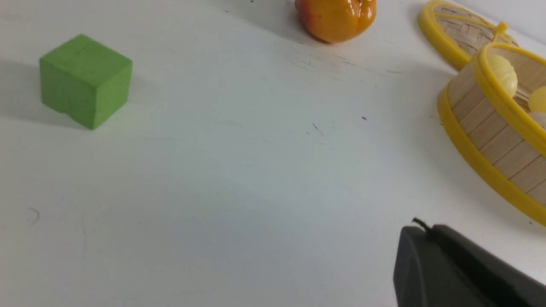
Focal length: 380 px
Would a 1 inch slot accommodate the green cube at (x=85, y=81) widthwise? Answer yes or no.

no

